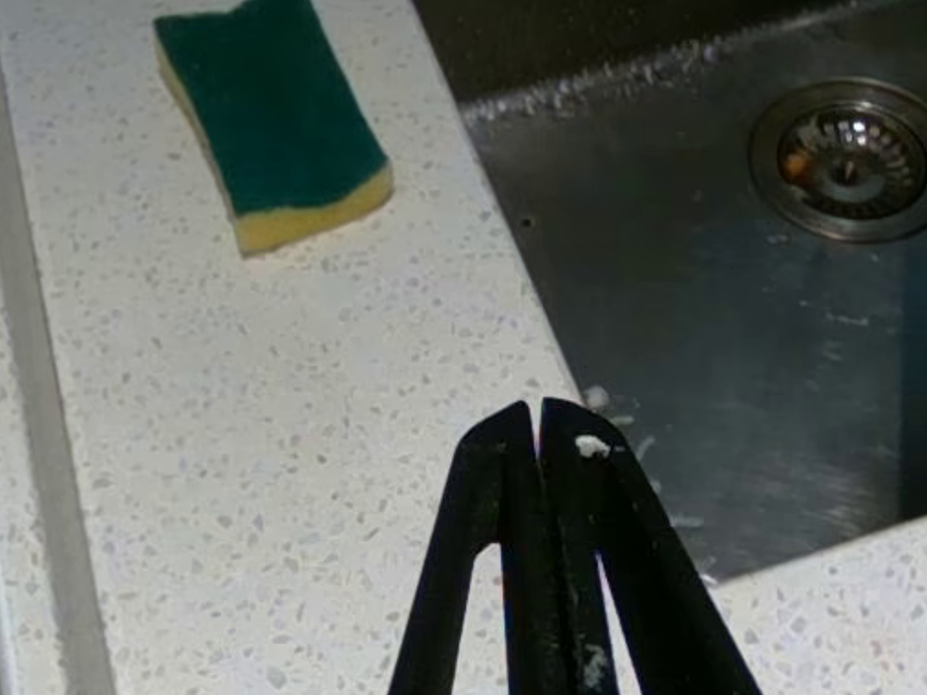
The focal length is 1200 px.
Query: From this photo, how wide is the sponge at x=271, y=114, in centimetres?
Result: Around 5.4 centimetres.
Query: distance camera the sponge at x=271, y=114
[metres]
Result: Around 0.390 metres.
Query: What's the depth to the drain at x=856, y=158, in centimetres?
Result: Around 66.8 centimetres.
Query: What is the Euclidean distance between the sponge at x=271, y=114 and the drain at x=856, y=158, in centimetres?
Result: Around 40.7 centimetres.
